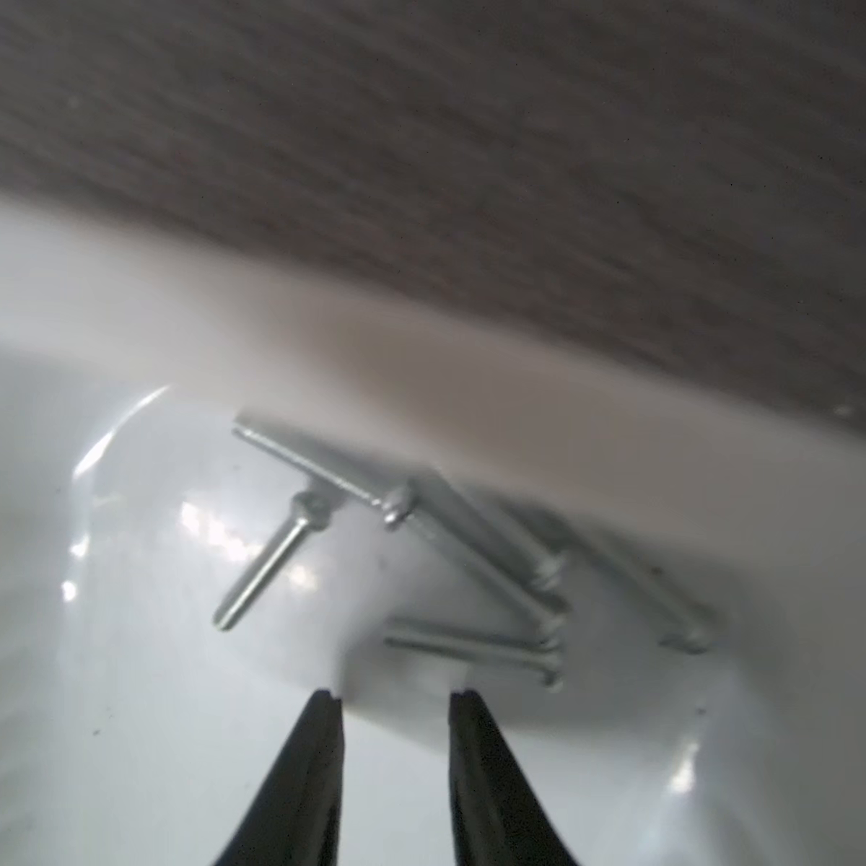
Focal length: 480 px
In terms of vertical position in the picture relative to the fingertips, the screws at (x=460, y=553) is further up.
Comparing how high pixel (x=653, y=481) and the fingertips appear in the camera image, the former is higher.
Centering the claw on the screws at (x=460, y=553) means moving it 0.9 cm right and 3.0 cm up.
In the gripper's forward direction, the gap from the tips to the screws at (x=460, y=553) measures 0.9 cm.
